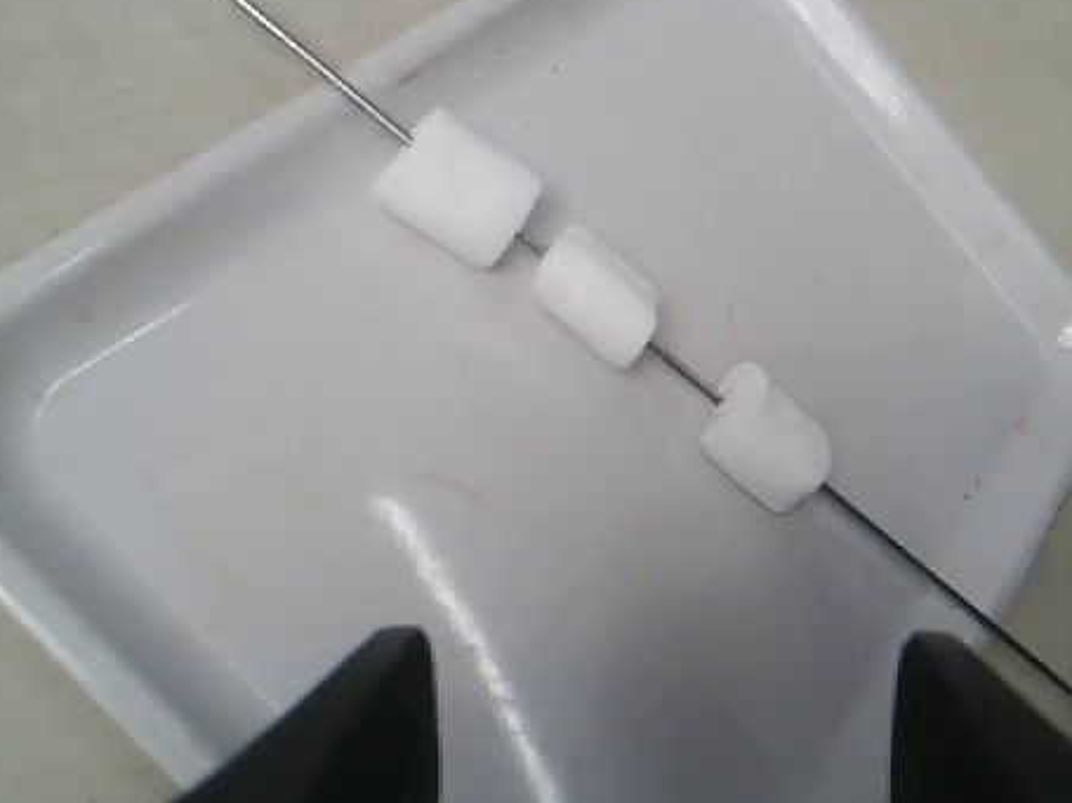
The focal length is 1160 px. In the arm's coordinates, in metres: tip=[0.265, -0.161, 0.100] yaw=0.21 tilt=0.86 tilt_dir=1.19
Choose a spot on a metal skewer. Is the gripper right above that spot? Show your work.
Metal skewer: at (298, 48)
Where the gripper would land: (327, 744)
Error right in the image ≈ -0.018 m
Error up in the image ≈ 0.142 m
Image right, in the arm's axes = (cos(yaw), sin(yaw)) = (cos(0.21), sin(0.21)) = (0.978, 0.208)
Image up, in the arm's axes = (-sin(yaw), cos(yaw)) = (-0.208, 0.978)
Move = error right × image right + error up × image up = -0.018 × (0.978, 0.208) + 0.142 × (-0.208, 0.978) = (-0.047, 0.135) m
New position = tip + move = (0.265, -0.161) + (-0.047, 0.135) = (0.218, -0.026) m
Length of the move = √((-0.047)² + 0.135²) = 0.143 m
Lined up (within 0.02 m)? 0.143 ≥ 0.02, so no
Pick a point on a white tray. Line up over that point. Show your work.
White tray: at (194, 432)
Where the gripper would land: (327, 744)
Error right in the image ≈ -0.028 m
Error up in the image ≈ 0.054 m
Image right, in the arm's axes = (cos(yaw), sin(yaw)) = (cos(0.21), sin(0.21)) = (0.978, 0.208)
Image up, in the arm's axes = (-sin(yaw), cos(yaw)) = (-0.208, 0.978)
Move = error right × image right + error up × image up = -0.028 × (0.978, 0.208) + 0.054 × (-0.208, 0.978) = (-0.039, 0.047) m
New position = tip + move = (0.265, -0.161) + (-0.039, 0.047) = (0.226, -0.114) m
Length of the move = √((-0.039)² + 0.047²) = 0.061 m
Lined up to begin with (within 0.02 m)? 0.061 ≥ 0.02, so no
